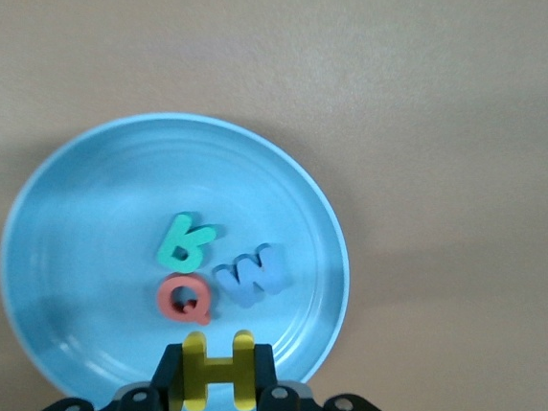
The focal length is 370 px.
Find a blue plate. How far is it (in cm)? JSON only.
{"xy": [91, 216], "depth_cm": 21.8}
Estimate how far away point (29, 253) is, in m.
0.212
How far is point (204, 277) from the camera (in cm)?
23.1
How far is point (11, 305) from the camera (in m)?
0.212
